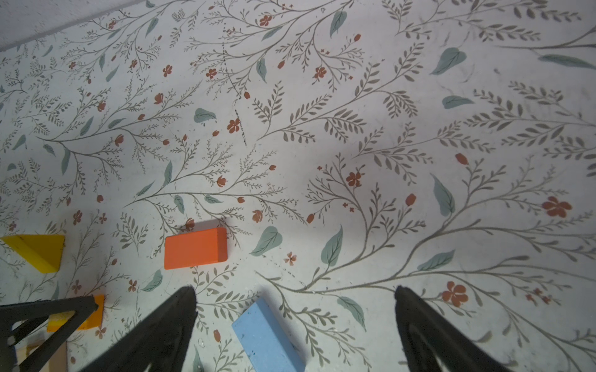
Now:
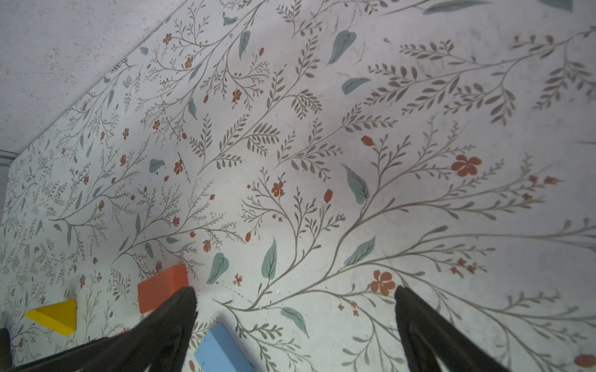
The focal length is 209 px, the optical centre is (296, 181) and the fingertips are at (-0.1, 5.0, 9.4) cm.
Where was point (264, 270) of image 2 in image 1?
[324, 255]
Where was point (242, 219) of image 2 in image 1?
[306, 198]
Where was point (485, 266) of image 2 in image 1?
[560, 300]
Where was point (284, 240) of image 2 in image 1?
[353, 231]
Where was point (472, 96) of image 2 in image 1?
[572, 148]
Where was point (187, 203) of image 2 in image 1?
[239, 166]
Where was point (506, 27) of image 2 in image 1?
out of view
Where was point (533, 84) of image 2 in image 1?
out of view
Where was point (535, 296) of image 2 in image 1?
out of view
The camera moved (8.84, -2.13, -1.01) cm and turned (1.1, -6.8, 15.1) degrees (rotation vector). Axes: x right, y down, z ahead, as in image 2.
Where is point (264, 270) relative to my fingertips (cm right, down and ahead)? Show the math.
In image 1: (324, 255)
Lens distortion: small
Without the rotation = (324, 255) rotated by (-1.1, 6.8, -15.1) degrees = (370, 248)
Shift in x = 370 − 264 = 106 px
Pixels from centre = 370 − 296 = 74 px
Depth = (focal length × move right − pixels from centre × move ahead) ÷ shift = (209 × 8.84 − 74 × (-1.01)) ÷ 106 = (1847.56 − (-74.74)) ÷ 106 = 1922.3 ÷ 106 = 18.1 cm
Right of the camera ≈ -2.8 cm
Down from the camera ≈ 7.2 cm
Offset = (right, down, depth) − fingertips = (-2.8, 7.2, 18.1) − (-0.1, 5.0, 9.4) = (-2.7, 2.2, 8.7) cm
Between the fingers? no
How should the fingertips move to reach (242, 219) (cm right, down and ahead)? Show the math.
In image 1: (306, 198)
Lens distortion: small
Without the rotation = (306, 198) rotated by (-1.1, 6.8, -15.1) degrees = (336, 196)
Shift in x = 336 − 242 = 94 px
Pixels from centre = 336 − 296 = 40 px
Depth = (focal length × move right − pixels from centre × move ahead) ÷ shift = (209 × 8.84 − 40 × (-1.01)) ÷ 94 = (1847.56 − (-40.4)) ÷ 94 = 1887.96 ÷ 94 = 20.1 cm
Right of the camera ≈ -5.2 cm
Down from the camera ≈ 3.4 cm
Offset = (right, down, depth) − fingertips = (-5.2, 3.4, 20.1) − (-0.1, 5.0, 9.4) = (-5.1, -1.6, 10.7) cm
Between the fingers? no
